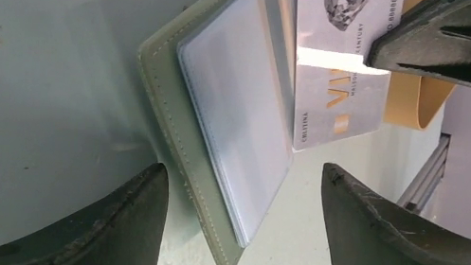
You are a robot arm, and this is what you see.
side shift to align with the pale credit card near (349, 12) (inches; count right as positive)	+2
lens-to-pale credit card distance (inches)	7
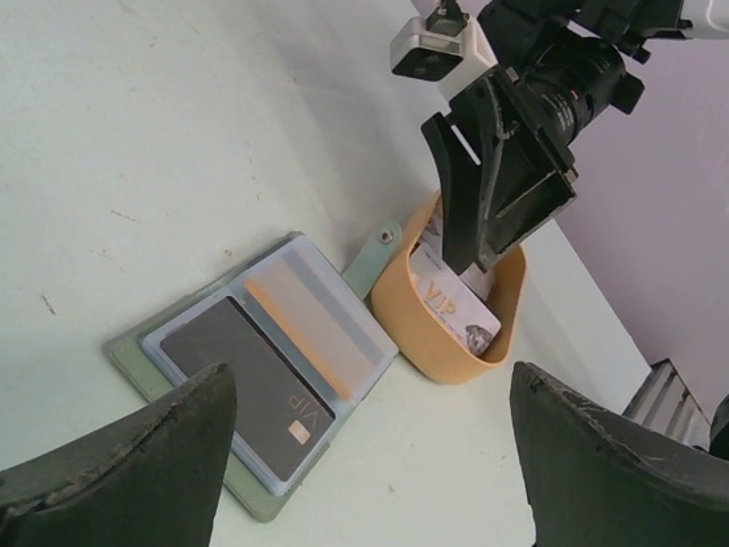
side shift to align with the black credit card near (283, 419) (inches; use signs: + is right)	-2
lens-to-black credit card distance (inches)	11
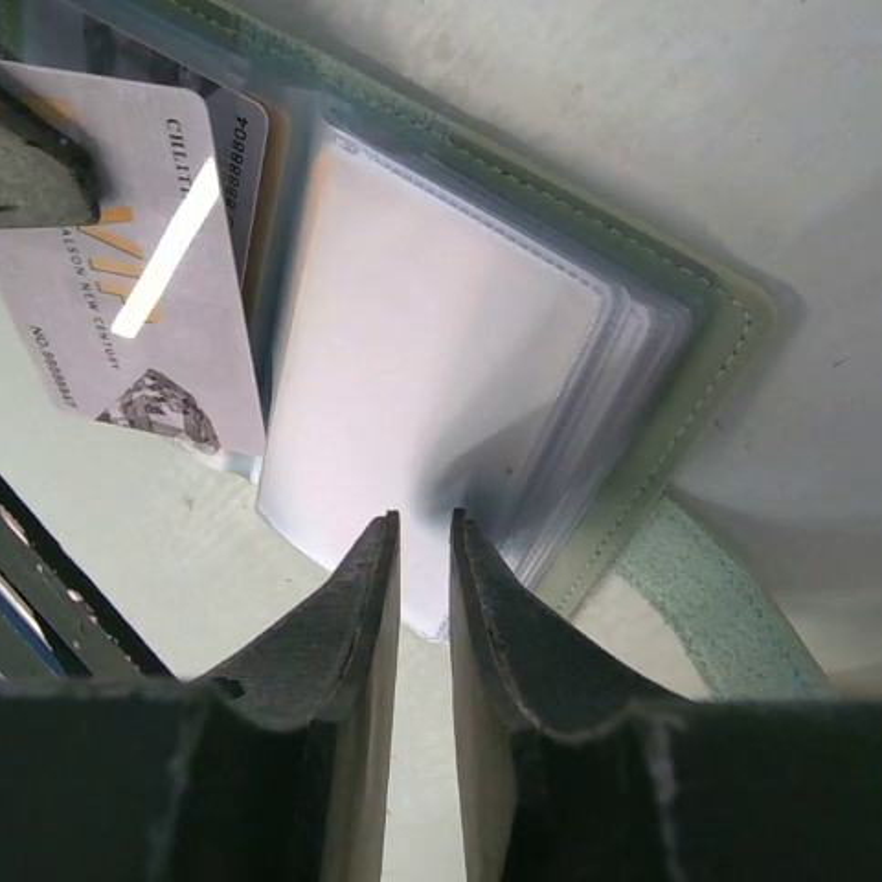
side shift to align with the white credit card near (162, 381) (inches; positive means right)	-2
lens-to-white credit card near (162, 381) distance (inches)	7
